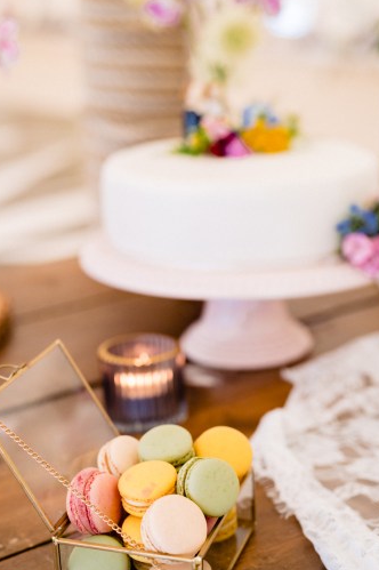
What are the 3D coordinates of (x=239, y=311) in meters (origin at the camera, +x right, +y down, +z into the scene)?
(0.08, 0.04, 1.50)

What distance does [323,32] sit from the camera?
5.63 metres

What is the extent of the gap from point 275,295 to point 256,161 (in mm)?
242

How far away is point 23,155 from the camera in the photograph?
3451mm

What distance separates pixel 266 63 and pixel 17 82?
5.30 ft

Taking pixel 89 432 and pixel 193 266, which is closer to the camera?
pixel 89 432

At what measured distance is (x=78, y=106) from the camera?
4.82 metres

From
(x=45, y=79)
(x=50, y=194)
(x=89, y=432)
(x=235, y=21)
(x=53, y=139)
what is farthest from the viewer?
(x=45, y=79)

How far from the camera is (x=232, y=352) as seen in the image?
1.47 metres

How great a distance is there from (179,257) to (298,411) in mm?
306

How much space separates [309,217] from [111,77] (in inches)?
34.6

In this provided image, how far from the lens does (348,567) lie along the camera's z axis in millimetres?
894

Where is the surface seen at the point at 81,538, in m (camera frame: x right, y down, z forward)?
(-0.11, 0.25, 0.90)

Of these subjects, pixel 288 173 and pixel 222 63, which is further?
pixel 222 63

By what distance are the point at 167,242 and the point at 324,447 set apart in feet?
1.37

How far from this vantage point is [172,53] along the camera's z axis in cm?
206

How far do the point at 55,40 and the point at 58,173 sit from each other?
4617 mm

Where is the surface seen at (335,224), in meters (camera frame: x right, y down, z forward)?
(0.22, -0.09, 1.40)

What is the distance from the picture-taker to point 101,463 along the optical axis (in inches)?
35.8

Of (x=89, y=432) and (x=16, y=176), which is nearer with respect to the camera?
(x=89, y=432)

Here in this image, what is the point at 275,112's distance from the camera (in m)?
1.61

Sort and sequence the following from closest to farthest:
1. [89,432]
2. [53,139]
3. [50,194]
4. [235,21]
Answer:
[89,432] → [235,21] → [50,194] → [53,139]

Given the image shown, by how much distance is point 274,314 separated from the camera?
1.52m
